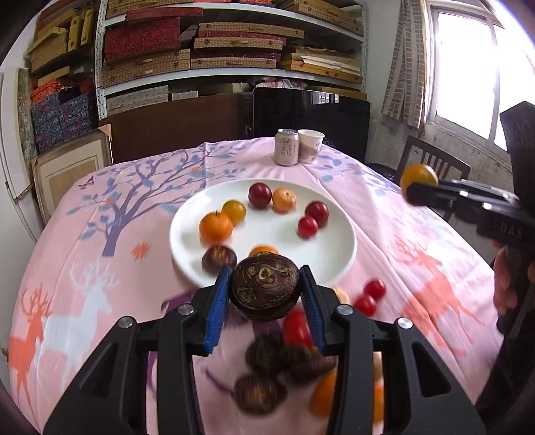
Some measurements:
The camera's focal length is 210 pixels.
<question>With y measured upward from the image's bottom edge, which of the paper cup at pixel (311, 139) or the dark brown chestnut at pixel (218, 256) comes first when sorting by y descending?
Options: the paper cup | the dark brown chestnut</question>
<answer>the paper cup</answer>
<question>A horizontal line sweeps up the photo from the bottom edge. Which of the can at pixel (287, 139) or the dark brown chestnut at pixel (218, 256) does it touch first?
Options: the dark brown chestnut | the can</question>
<answer>the dark brown chestnut</answer>
<question>If the image is rotated 180 degrees, which side of the dark brown chestnut at pixel (218, 256) does the paper cup at pixel (311, 139) end up on: left or right?
Options: left | right</question>
<answer>left</answer>
